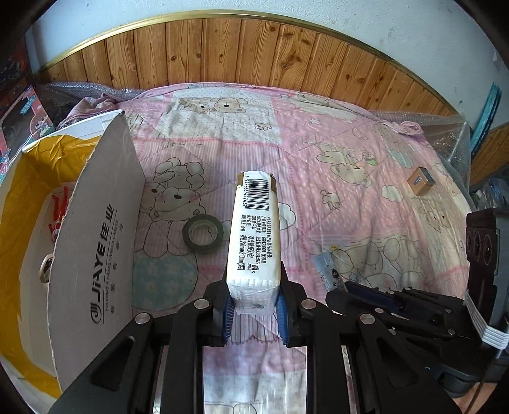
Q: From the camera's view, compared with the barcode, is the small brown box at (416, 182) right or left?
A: Right
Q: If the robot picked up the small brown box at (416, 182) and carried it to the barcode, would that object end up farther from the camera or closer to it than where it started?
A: Closer
